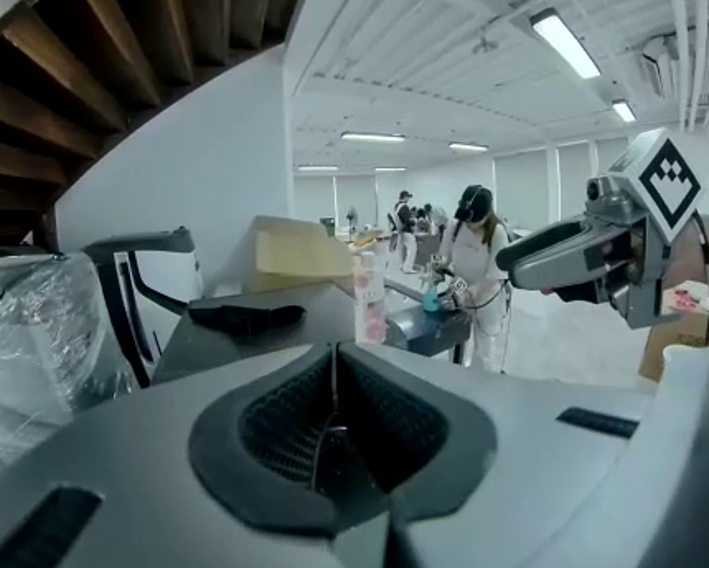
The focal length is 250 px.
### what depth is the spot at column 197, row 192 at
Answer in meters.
Somewhere near 1.37 m.

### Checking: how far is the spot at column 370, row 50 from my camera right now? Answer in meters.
1.57 m.

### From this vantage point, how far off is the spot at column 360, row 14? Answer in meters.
1.10 m or so.

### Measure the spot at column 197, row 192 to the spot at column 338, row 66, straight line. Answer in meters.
Somewhere around 1.82 m.

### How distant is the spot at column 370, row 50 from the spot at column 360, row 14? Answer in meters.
I'd say 0.50 m.

